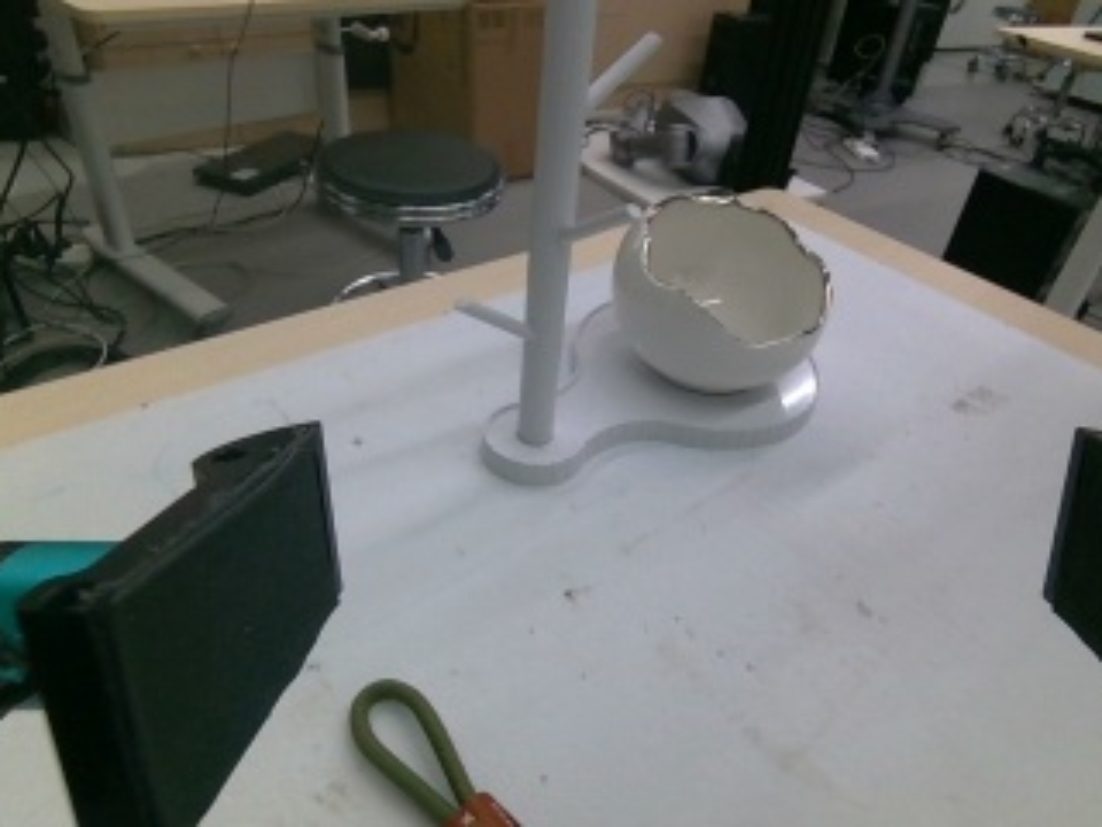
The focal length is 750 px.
Prompt: Estimate the camera's range to the bowl at (721, 284). Reply in plain English.
Response: The depth is 50.5 cm.

Prompt: Give me the width of the bowl at (721, 284), please. Reply in plain English.
Response: Best guess: 13.6 cm.

